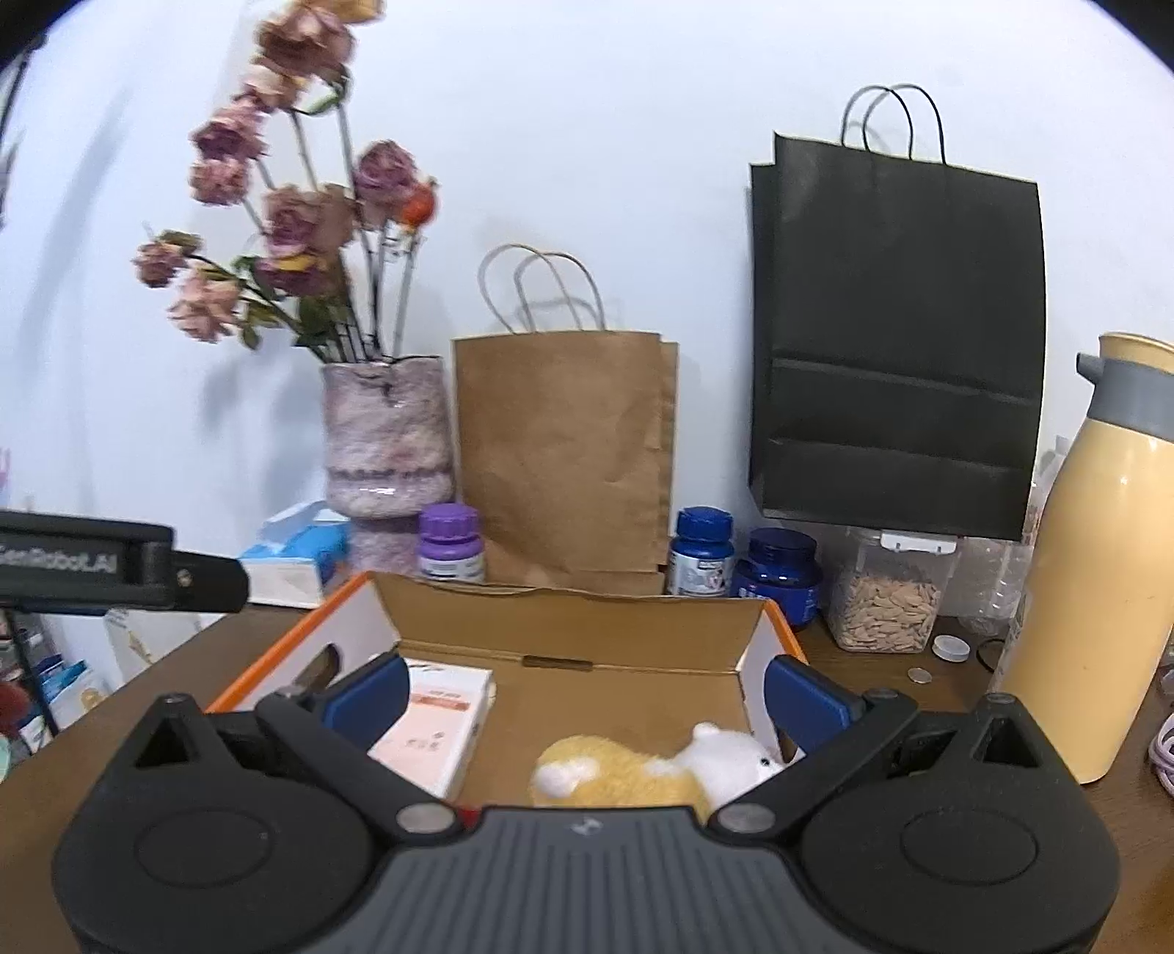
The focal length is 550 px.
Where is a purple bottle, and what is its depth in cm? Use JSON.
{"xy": [450, 551], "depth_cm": 47.6}
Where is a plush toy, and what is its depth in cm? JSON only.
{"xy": [580, 770], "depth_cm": 24.9}
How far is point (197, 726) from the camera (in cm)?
6.5
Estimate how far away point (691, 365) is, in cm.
51.0
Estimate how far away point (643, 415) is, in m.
0.47
